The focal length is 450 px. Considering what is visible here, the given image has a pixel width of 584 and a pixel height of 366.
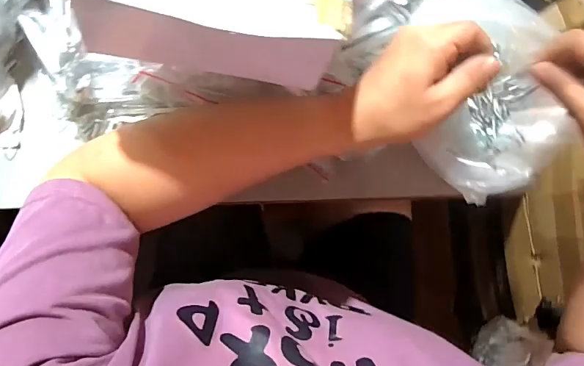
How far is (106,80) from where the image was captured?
0.350m

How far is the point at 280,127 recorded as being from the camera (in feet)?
1.033

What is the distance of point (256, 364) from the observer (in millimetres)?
265

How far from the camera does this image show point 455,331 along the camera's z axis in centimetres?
77.4

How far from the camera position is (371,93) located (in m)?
0.292

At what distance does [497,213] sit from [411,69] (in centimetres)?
45.9

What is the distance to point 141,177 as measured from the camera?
0.293 metres

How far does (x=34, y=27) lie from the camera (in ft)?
1.122

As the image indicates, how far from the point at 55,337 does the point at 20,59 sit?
29.3 cm

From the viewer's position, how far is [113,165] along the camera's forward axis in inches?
11.40

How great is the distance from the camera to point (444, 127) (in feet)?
1.127

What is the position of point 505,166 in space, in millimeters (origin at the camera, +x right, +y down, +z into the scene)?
(172, -15, 336)

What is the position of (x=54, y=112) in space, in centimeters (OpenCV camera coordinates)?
(-22.0, -6.8, 37.5)

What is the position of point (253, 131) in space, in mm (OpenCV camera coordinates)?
(-27, -36, 313)
